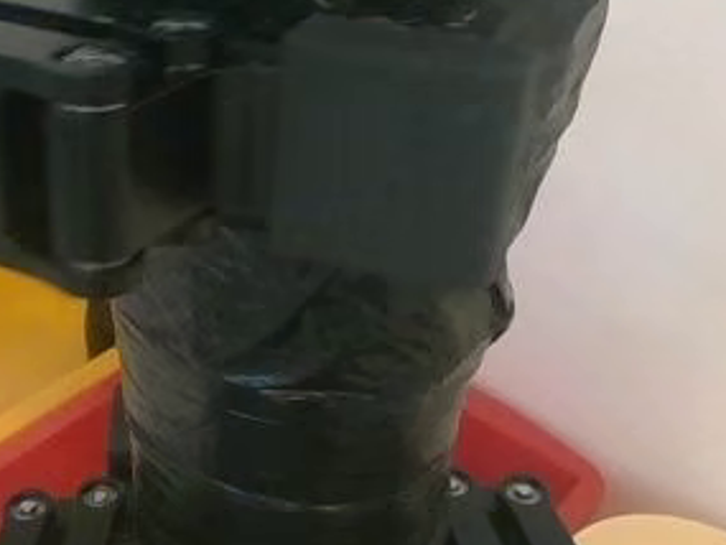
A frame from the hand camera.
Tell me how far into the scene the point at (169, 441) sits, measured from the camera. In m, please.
Somewhere near 0.121 m.
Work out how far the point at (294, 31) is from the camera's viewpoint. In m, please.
0.080 m from the camera.
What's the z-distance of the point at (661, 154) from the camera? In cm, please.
I'd say 36.5 cm.
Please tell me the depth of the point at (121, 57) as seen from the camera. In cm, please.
Estimated at 8.0 cm.
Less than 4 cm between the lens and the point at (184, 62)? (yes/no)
no
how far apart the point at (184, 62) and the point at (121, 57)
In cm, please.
Roughly 0.5 cm in a straight line.
